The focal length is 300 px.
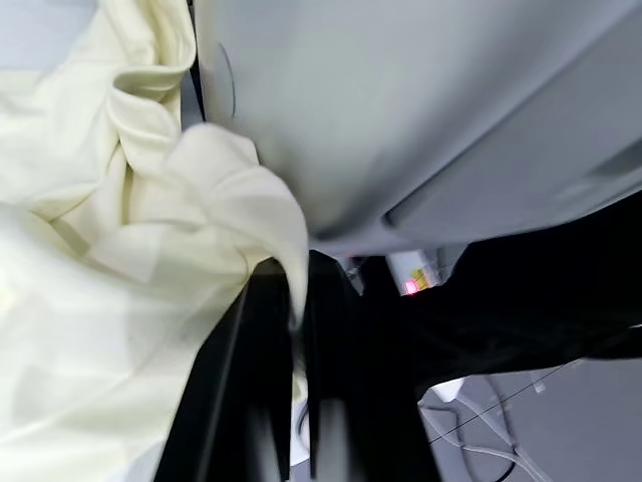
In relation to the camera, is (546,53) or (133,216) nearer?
(546,53)

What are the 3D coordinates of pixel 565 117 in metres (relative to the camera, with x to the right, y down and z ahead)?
(0.068, -0.038, 0.084)

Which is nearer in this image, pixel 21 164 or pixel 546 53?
pixel 546 53

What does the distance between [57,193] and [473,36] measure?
172 millimetres

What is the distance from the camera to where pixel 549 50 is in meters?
0.07

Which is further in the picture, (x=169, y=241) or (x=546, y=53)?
(x=169, y=241)

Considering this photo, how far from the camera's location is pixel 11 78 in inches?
6.46

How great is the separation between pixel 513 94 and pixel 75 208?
6.90 inches

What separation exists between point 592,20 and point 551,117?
2.7cm

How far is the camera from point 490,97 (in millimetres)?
80

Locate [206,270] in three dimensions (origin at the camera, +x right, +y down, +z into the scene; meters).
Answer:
(-0.037, 0.005, 0.099)

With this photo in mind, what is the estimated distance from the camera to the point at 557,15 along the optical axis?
0.200ft

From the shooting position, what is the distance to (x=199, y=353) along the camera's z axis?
6.2 cm

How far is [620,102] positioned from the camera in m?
0.08

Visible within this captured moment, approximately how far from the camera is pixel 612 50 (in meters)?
0.07

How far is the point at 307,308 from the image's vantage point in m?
0.07

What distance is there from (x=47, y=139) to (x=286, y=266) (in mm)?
168

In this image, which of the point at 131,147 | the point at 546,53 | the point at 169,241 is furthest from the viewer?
the point at 131,147

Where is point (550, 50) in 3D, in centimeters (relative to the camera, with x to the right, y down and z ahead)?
(5.2, -4.6, 6.7)

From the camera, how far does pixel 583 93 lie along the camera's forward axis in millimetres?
78

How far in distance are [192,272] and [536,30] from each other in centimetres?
11.0

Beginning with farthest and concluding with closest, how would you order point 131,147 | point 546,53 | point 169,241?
point 131,147, point 169,241, point 546,53

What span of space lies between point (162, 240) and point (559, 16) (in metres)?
0.12
